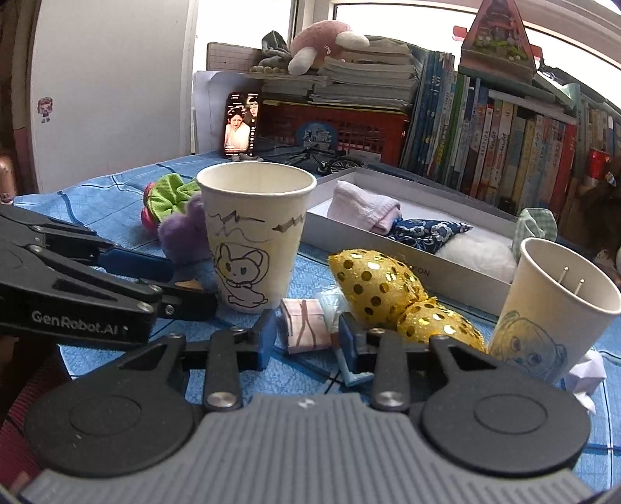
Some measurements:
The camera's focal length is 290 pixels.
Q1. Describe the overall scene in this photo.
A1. A black robotic gripper reaches over a table with a blue patterned cloth, where paper cups with cartoon drawings, a shiny gold item with dark spots and small wrapped items are laid out. Behind them are an open box holding folded cloths and a white fluffy item, a row of books, a red crate and a phone showing a person. Another black robotic gripper comes in from the left.

Q2. How distant is point (347, 56) from the light blue packet at (330, 306)? Round it. Reply in plain English.
A2. The straight-line distance between the light blue packet at (330, 306) and point (347, 56) is 56 cm.

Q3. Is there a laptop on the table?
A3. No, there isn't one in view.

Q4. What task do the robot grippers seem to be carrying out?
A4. They seem to be picking up or sorting small items on a table.

Q5. Taking 8.4 cm as the threshold, is the gold sequin pouch at (380, 289) beyond it from the camera?
A5. Yes.

Q6. What's the range from the camera to the light blue packet at (330, 306)? Round it. Reply in plain English.
A6. From the viewpoint of this photo, the light blue packet at (330, 306) is 20 cm away.

